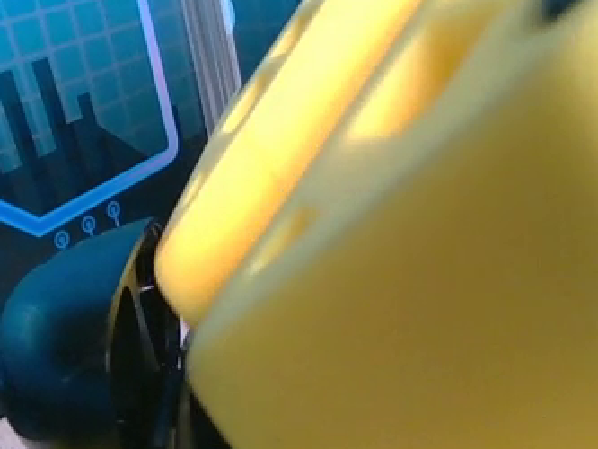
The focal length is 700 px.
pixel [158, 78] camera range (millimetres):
772
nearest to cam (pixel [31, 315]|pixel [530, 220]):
pixel [530, 220]
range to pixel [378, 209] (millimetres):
39
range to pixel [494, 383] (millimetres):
40
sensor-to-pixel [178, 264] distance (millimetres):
69
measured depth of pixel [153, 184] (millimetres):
784
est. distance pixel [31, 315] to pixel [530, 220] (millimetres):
52
